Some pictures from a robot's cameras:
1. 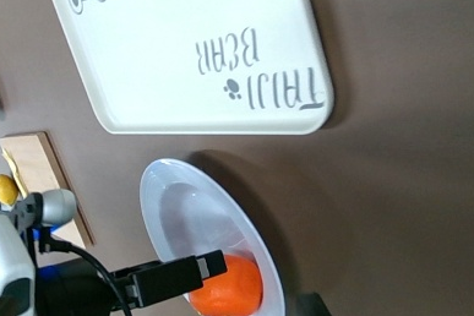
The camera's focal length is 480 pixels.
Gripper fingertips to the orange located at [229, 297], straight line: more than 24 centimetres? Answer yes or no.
Yes

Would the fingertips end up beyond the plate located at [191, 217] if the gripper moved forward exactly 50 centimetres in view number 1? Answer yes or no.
Yes

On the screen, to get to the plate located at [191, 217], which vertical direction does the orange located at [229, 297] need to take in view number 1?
up

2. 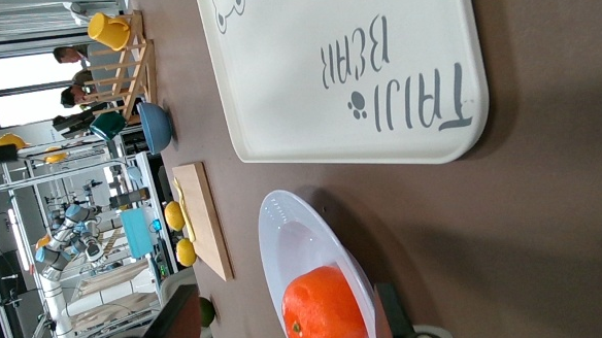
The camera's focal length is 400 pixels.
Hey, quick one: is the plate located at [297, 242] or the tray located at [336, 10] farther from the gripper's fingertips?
plate

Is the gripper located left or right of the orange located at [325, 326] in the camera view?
left

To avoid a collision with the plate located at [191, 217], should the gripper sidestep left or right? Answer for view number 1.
left

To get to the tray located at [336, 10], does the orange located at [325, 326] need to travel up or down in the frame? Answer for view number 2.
up

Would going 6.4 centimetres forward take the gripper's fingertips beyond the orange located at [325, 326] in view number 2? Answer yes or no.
No

